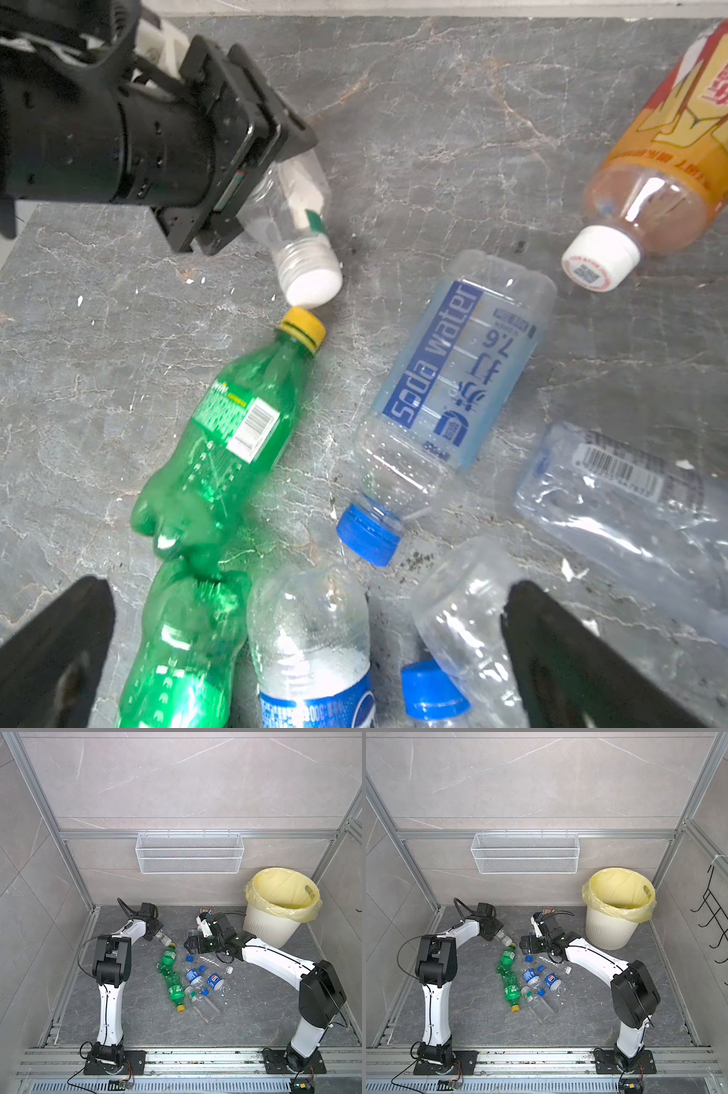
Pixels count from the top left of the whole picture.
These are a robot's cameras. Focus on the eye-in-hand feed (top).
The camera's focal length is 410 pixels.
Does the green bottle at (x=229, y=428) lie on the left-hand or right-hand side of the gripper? left
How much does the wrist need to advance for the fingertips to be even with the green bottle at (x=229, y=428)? 13.2 cm
